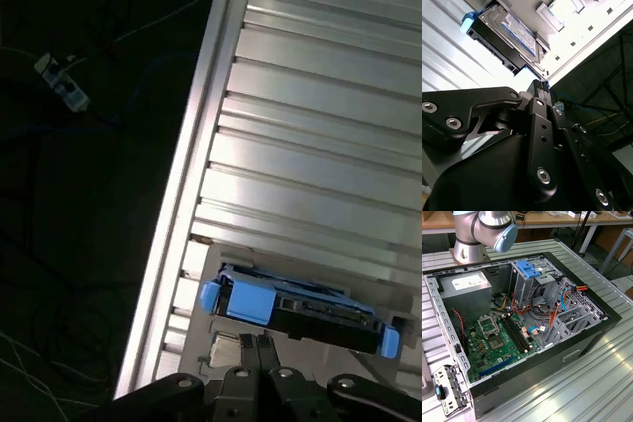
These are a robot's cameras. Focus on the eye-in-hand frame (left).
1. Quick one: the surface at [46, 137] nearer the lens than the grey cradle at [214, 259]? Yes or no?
no
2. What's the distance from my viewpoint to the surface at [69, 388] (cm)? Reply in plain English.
The camera sees the surface at [69, 388] at a depth of 122.1 cm.
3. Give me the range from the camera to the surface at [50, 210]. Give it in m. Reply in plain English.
Seen from the camera, the surface at [50, 210] lies at a depth of 1.235 m.
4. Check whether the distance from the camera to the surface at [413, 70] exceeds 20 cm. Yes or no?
yes
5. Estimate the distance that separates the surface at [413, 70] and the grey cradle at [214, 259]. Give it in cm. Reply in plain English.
The 3D distance between the surface at [413, 70] and the grey cradle at [214, 259] comes to 29.3 cm.
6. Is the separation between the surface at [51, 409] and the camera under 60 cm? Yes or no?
no
